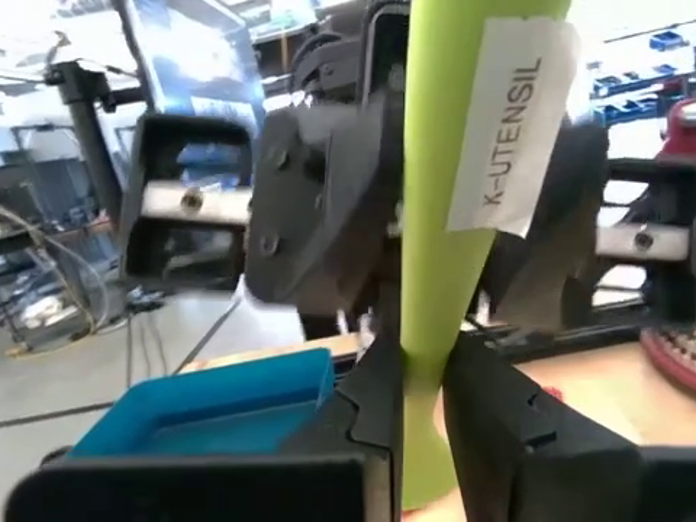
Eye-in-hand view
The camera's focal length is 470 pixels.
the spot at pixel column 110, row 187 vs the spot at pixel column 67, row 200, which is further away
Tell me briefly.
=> Looks like the spot at pixel column 67, row 200.
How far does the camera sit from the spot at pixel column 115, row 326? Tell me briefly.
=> Close to 4045 millimetres.
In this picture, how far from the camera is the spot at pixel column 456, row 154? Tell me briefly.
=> 60 millimetres.
